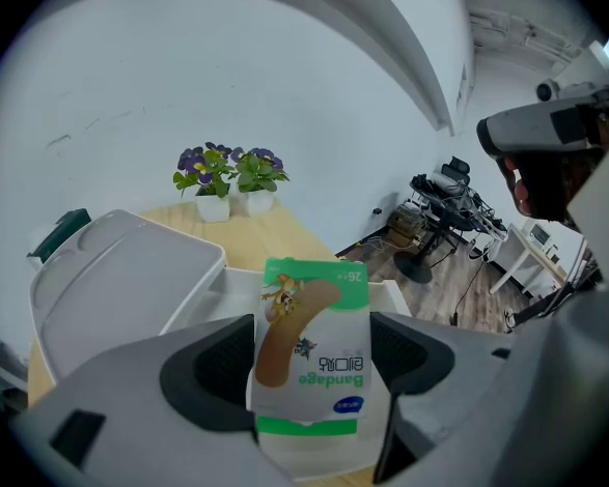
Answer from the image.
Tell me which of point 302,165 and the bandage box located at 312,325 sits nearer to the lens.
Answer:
I'd say the bandage box located at 312,325.
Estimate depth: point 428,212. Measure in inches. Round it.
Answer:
Point 428,212 sits about 70 in away.
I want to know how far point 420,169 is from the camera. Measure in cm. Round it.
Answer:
Maybe 143 cm.
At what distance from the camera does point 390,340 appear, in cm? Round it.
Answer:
7 cm or so.
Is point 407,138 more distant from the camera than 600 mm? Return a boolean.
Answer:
true
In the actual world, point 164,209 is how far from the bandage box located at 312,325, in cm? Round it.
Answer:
~44 cm
